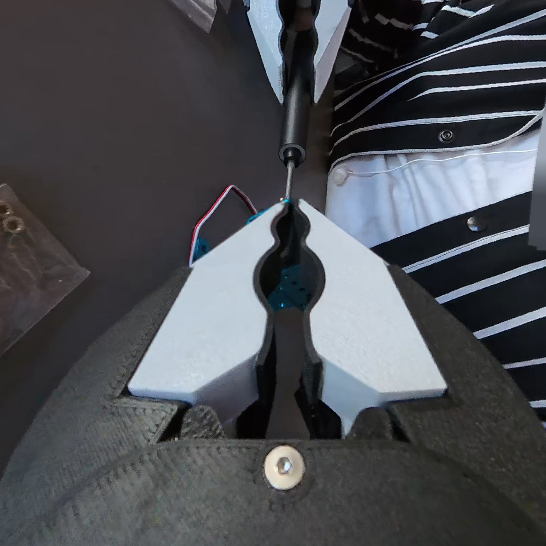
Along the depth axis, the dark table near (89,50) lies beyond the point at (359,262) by 5 centimetres.
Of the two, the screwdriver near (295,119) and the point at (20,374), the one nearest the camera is the point at (20,374).
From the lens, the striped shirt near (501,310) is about 26 centimetres away.
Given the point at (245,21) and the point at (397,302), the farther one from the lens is the point at (245,21).
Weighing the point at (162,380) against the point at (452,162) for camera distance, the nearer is the point at (162,380).
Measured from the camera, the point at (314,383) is 8 centimetres away.
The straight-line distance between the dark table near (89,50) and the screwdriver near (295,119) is 11 centimetres.
